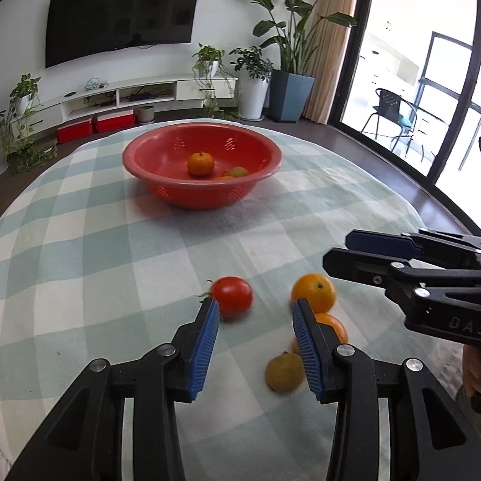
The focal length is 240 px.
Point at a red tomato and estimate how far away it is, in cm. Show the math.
Pixel: (231, 292)
Edge pixels: (222, 277), (242, 313)
Size in pixels = sqrt((242 - 222)^2 + (313 - 277)^2) = 41 px
Actual size ≈ 3.0 cm
Depth = focal length * actual size / size in pixels = 240 * 3.0 / 41 = 17.6 cm
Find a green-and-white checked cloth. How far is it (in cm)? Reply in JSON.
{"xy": [89, 268], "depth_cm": 18.1}
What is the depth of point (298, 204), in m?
0.296
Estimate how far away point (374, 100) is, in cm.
216.6
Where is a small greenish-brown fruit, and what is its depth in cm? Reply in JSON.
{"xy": [284, 374], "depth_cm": 13.2}
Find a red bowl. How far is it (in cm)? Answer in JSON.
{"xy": [157, 158], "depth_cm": 29.5}
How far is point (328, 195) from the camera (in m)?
0.330
